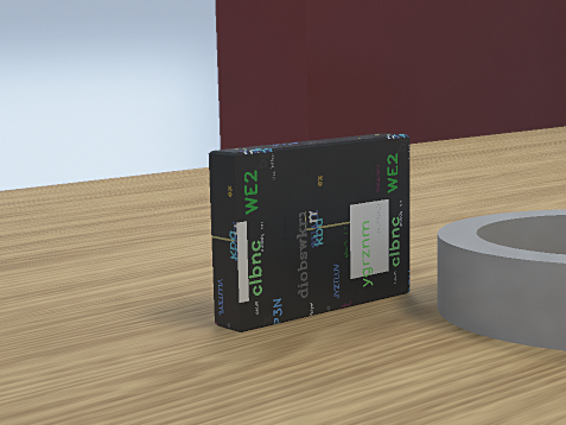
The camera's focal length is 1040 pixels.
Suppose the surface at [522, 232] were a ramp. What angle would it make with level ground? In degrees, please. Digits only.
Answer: 90
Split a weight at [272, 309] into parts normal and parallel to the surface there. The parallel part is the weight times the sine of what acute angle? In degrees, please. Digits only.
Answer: 90
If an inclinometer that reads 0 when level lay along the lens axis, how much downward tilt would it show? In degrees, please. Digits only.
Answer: 9
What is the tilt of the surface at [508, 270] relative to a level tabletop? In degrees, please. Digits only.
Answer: 90
